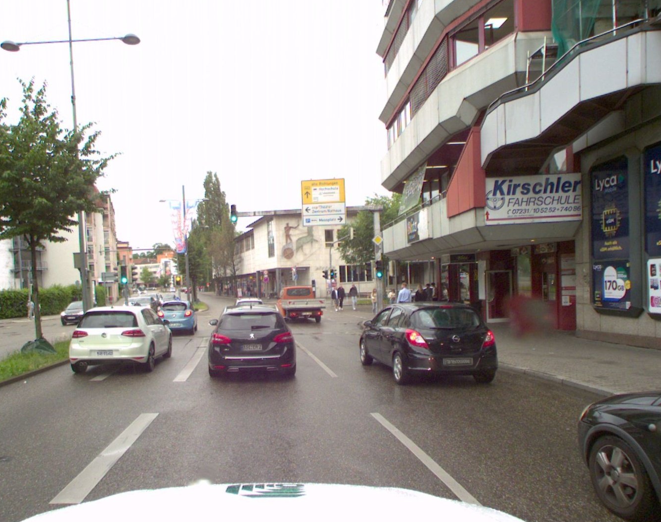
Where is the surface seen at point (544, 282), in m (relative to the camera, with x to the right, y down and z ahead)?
(7.19, 0.80, 17.98)

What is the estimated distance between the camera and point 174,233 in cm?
4355

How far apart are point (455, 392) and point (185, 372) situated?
17.6ft

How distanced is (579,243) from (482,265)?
21.4ft

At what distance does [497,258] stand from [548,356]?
961cm

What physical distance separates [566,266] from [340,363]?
9217 mm

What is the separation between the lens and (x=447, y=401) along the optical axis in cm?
807

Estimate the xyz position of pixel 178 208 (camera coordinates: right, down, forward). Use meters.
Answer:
(-14.57, -4.83, 44.09)

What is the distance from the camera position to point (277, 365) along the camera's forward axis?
345 inches

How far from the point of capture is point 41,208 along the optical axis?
10.8 metres

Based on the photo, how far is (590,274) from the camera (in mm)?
14059

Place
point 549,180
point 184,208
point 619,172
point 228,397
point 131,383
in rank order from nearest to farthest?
point 228,397
point 131,383
point 619,172
point 549,180
point 184,208

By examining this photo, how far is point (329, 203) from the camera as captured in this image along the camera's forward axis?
2343 cm

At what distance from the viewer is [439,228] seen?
1702 centimetres

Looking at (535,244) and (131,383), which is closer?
(131,383)

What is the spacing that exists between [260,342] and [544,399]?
4648mm

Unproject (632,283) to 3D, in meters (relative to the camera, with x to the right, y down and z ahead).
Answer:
(6.82, 0.59, 12.31)

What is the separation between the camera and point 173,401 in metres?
6.97

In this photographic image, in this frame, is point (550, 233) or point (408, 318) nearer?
point (408, 318)

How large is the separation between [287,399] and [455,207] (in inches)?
387

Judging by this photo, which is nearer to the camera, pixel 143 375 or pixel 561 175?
pixel 143 375

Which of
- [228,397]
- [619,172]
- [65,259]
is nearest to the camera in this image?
[228,397]

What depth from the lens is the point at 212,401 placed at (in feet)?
27.7
